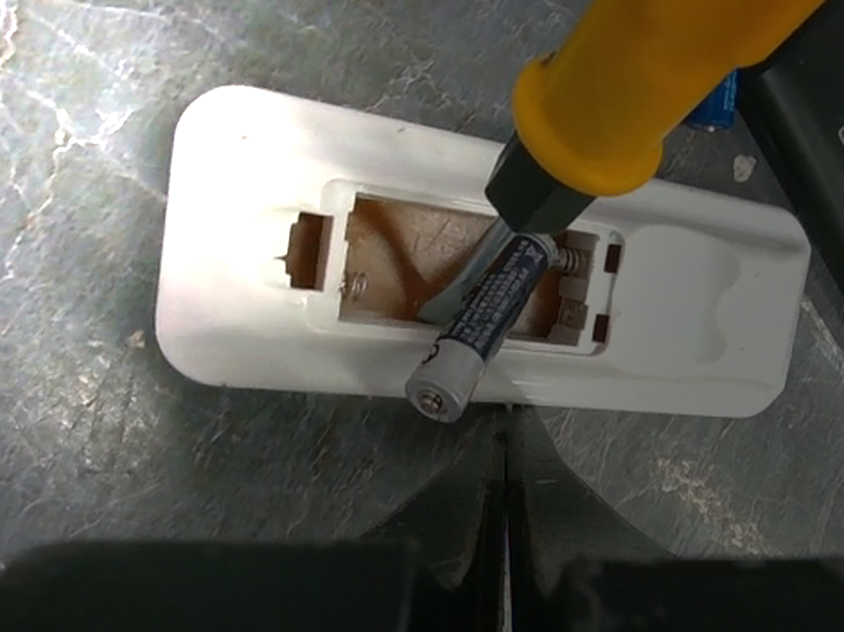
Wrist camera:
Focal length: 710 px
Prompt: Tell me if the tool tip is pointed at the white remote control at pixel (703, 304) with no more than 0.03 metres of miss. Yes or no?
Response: No

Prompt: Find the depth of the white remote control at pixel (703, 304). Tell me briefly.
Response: The white remote control at pixel (703, 304) lies at roughly 0.143 metres from the camera.

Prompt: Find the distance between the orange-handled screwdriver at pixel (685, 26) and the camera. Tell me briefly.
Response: The camera is separated from the orange-handled screwdriver at pixel (685, 26) by 0.060 metres.

